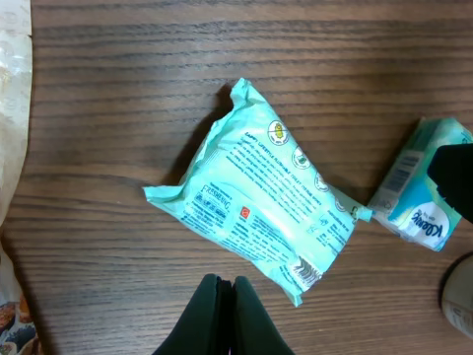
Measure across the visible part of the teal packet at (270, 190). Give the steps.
Actual span ~ 6.5 cm
Endpoints: (222, 246), (304, 152)
Span in pixels = sqrt((304 - 222)**2 + (246 - 152)**2) = 125 px
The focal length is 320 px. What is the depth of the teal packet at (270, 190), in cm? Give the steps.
Depth = focal length * actual span / span in pixels = 320 * 6.5 / 125 = 16.6 cm
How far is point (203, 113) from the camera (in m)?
0.177
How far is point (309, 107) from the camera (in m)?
0.193
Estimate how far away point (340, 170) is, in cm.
20.8
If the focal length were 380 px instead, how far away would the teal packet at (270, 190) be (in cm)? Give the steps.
Depth = focal length * actual span / span in pixels = 380 * 6.5 / 125 = 19.8 cm
